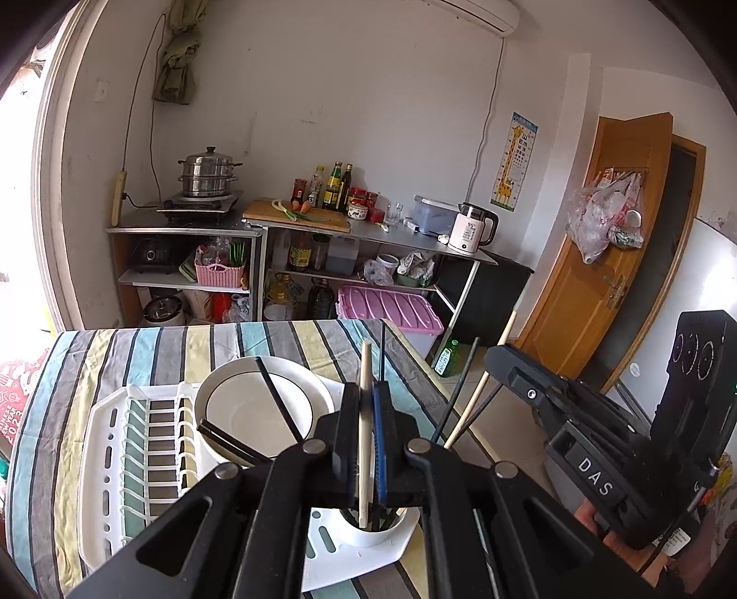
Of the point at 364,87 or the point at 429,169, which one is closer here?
the point at 364,87

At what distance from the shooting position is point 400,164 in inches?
54.62

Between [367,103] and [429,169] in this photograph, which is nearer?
[367,103]

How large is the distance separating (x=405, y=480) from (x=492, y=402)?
5.457 ft

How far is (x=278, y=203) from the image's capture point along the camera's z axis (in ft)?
3.67

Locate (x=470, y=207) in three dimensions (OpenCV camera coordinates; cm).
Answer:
(49.4, -50.8, 117.7)

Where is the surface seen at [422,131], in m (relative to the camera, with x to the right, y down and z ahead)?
(0.321, -1.024, 1.300)

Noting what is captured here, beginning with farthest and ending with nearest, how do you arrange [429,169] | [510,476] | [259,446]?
[429,169]
[259,446]
[510,476]

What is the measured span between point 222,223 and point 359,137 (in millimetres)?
830

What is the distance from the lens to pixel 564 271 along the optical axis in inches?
62.85

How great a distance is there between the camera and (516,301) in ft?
6.03

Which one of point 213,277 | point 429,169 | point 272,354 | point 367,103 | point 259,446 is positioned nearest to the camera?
point 259,446

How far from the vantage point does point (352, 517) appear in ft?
0.68

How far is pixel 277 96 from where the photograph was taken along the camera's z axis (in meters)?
1.06

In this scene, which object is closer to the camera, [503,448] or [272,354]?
[272,354]

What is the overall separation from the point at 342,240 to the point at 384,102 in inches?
31.82

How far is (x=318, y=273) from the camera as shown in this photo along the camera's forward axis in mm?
1481

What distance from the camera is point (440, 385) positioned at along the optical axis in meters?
0.48

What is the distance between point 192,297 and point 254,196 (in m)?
0.62

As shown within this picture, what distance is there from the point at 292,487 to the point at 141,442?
33.2 cm

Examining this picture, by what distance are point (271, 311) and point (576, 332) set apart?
1.69 m

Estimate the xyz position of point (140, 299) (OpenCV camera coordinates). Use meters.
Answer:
(-1.170, -0.093, 1.141)

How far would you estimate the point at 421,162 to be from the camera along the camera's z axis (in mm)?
1403
